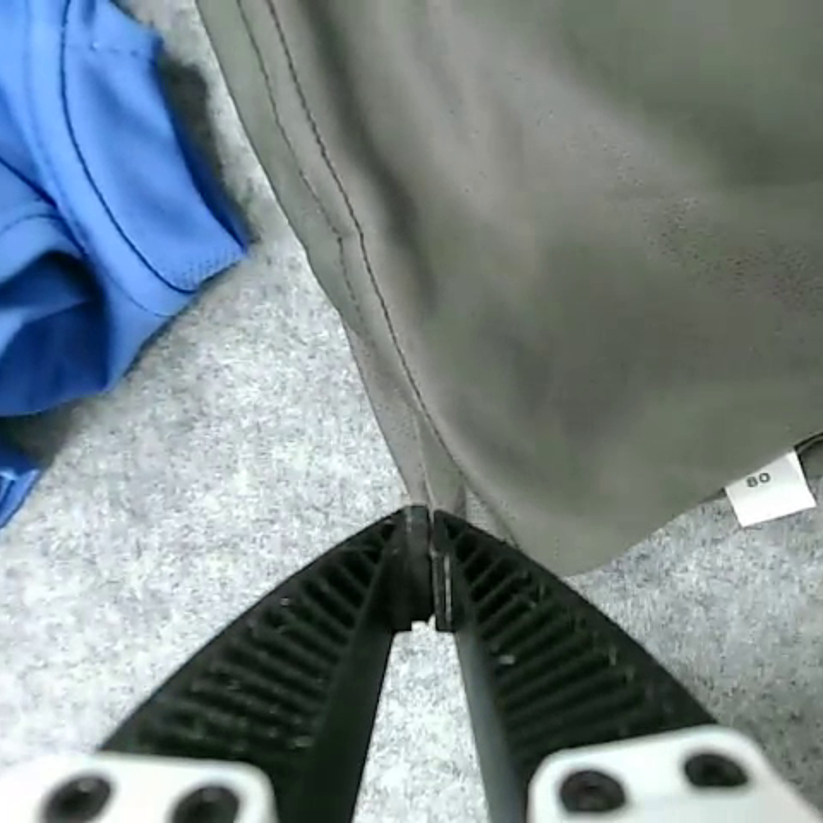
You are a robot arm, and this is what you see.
What width must the gripper clear to close on the small white label at pixel 762,492? (in centimetres)
A grasp on the small white label at pixel 762,492 requires a jaw opening of about 1.7 cm.

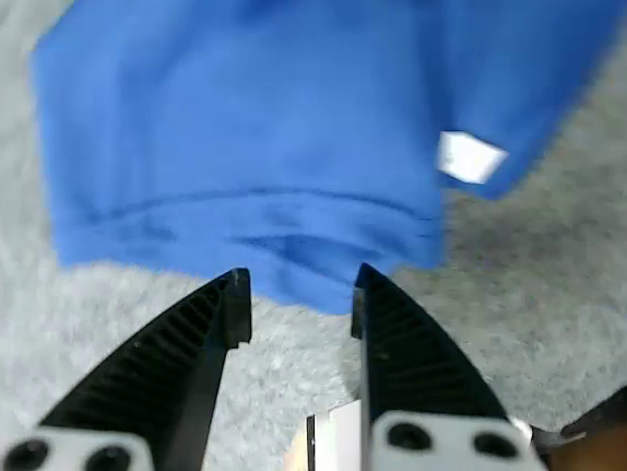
What width must the gripper clear to close on the white tag at pixel 469,156? (in centimetres)
A grasp on the white tag at pixel 469,156 requires a jaw opening of about 1.7 cm.

